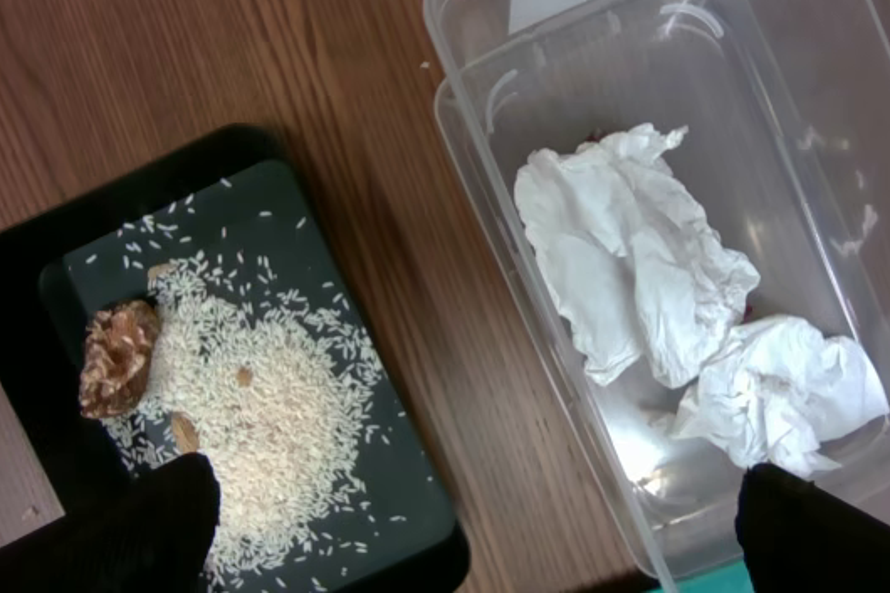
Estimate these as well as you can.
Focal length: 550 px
To be level with the black tray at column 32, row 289, the gripper must still advance 20.9 cm.
To be in line with the black tray, the fingertips should slide 25.9 cm to the left.
